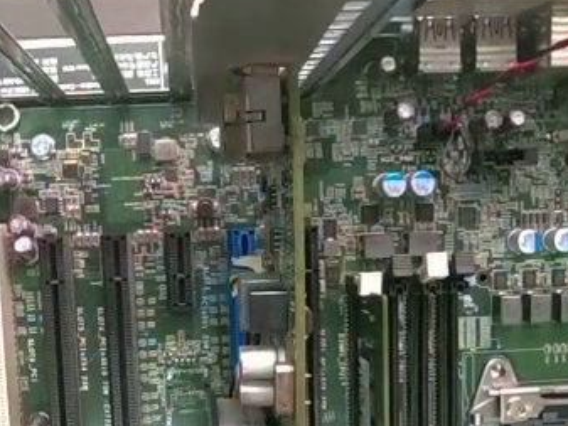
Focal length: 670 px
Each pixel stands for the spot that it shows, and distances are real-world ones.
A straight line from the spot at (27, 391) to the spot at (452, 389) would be 6 in long.
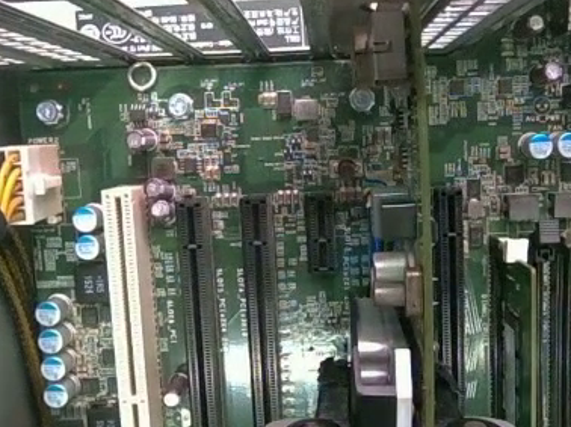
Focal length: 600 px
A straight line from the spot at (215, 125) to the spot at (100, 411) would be 4 in long.
